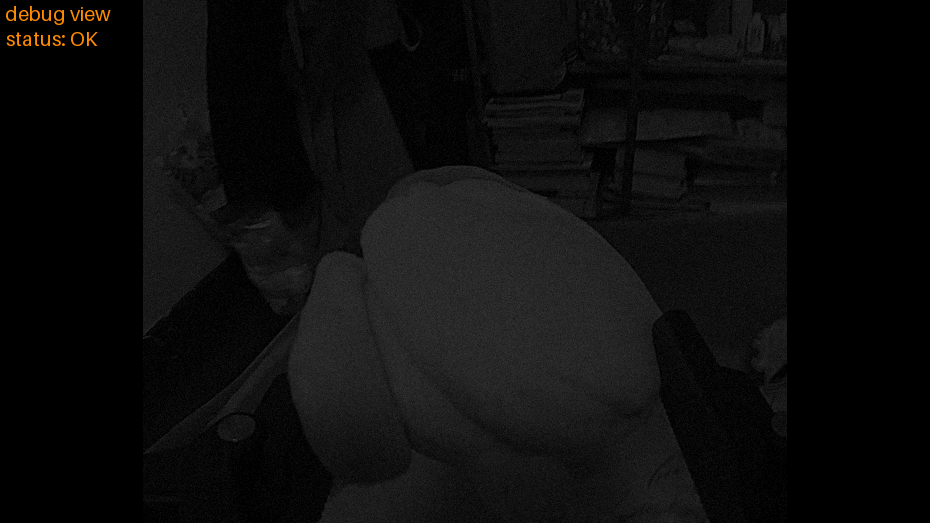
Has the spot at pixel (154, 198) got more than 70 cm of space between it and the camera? Yes.
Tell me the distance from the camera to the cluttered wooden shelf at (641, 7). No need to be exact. 79 cm.
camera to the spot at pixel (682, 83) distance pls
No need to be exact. 95 cm.
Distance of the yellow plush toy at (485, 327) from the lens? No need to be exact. 9 cm.
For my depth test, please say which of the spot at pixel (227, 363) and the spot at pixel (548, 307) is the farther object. The spot at pixel (227, 363).
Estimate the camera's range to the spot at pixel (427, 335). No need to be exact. 9 cm.
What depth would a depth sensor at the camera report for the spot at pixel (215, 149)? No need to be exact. 93 cm.
